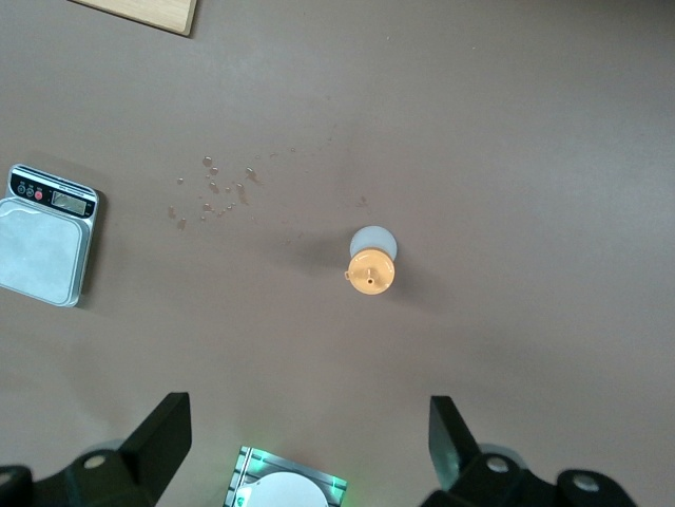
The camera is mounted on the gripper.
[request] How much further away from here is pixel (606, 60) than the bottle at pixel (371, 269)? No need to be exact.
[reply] Estimated 0.09 m.
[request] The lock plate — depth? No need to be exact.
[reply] I don't see the lock plate anywhere in the frame.
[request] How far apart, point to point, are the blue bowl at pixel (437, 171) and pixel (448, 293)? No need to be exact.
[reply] I can't answer that: there isn't a blue bowl in the photo.
